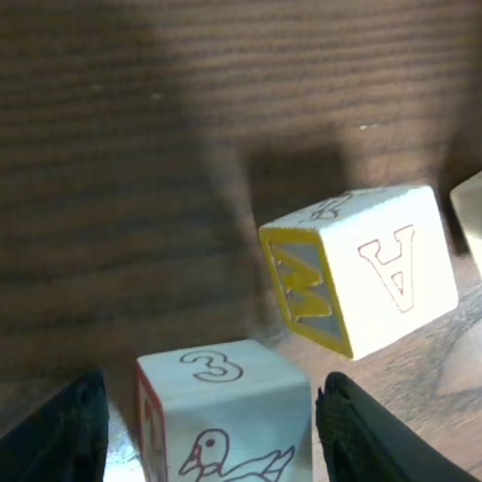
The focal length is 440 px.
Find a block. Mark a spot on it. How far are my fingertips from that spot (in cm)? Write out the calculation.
Where the fingertips would meet: at (210, 395), depth ≈ 9.5 cm
Block: at (354, 249), depth ≈ 8.9 cm
Ahead = object depth - fingertip depth = 8.9 - 9.5 = -0.6 cm
Right of the fingertips ≈ 2.9 cm
Down from the fingertips ≈ -3.2 cm
Total distance = √(ahead² + right² + down²) = √((-0.6)² + 2.9² + (-3.2)²) = 4.4 cm
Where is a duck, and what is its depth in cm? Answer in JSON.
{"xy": [208, 443], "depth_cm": 7.7}
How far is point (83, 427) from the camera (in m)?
0.08
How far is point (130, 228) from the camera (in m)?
0.10
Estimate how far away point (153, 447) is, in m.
0.09
